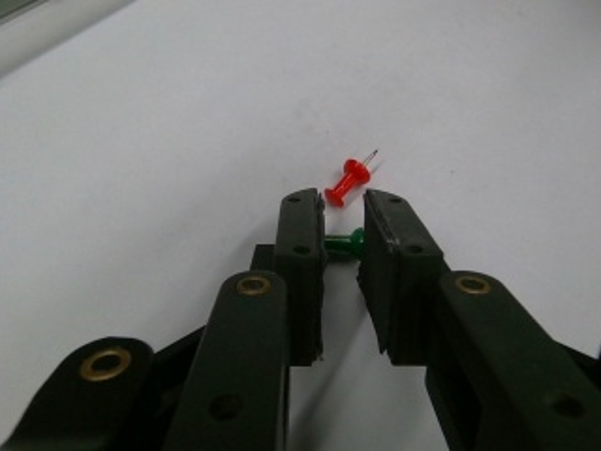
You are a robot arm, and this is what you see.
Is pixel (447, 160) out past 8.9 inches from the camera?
No.
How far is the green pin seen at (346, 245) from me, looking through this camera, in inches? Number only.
4.2
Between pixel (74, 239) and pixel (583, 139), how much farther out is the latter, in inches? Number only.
1.2
